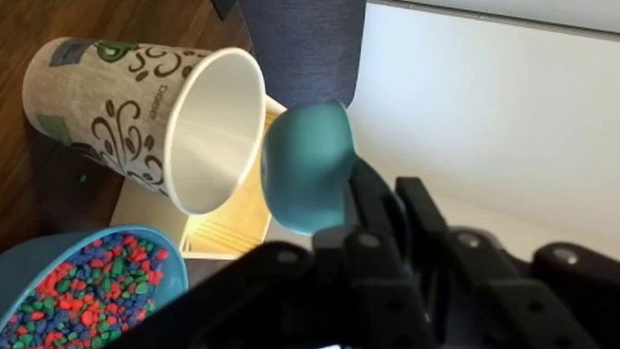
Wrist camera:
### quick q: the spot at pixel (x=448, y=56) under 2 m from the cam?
yes

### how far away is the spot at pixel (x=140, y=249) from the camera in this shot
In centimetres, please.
35.7

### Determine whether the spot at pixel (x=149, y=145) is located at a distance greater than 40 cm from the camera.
no

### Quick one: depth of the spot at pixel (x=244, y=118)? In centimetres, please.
33.4

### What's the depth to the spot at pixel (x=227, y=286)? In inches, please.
4.3

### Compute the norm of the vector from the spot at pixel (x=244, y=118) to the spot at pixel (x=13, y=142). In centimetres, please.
12.9

